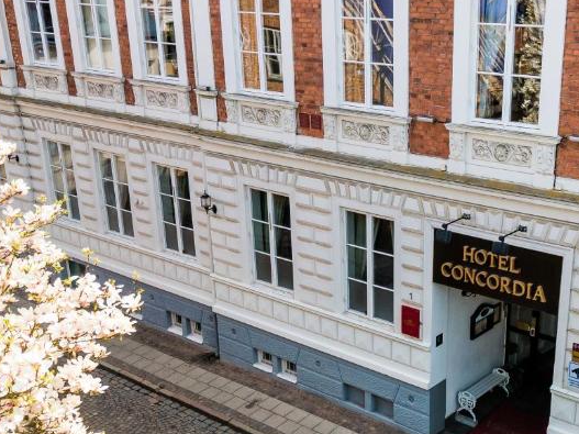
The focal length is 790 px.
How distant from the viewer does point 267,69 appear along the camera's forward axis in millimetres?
15149

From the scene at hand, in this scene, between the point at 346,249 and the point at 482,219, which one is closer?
the point at 482,219

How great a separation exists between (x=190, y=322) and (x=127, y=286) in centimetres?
224

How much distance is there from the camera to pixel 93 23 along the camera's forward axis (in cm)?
1856

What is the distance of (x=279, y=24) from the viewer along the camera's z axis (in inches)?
575

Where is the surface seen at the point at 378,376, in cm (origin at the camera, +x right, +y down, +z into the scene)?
(168, 303, 1465)

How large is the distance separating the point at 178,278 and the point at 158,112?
383 centimetres

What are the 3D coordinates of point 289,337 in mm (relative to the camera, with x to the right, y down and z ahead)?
(4, 2493, 16112)

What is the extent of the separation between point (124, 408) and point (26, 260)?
859cm

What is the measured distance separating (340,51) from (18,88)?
1068 cm

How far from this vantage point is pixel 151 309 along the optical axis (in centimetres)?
1972

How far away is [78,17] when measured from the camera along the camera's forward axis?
18775 millimetres

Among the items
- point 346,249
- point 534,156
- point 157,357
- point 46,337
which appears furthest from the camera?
point 157,357

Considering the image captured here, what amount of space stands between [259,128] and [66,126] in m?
6.65

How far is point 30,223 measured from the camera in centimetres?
840

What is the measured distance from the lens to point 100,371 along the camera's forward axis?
58.4 feet

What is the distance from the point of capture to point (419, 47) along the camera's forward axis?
12.5 metres

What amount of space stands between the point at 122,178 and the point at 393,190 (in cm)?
824

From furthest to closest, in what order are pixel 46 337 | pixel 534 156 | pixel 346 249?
pixel 346 249
pixel 534 156
pixel 46 337

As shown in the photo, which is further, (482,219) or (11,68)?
(11,68)

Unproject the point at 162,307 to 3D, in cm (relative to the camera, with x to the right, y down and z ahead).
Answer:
(-306, 221, 1936)

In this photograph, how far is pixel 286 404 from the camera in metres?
15.8

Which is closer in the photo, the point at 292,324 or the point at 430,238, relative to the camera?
the point at 430,238
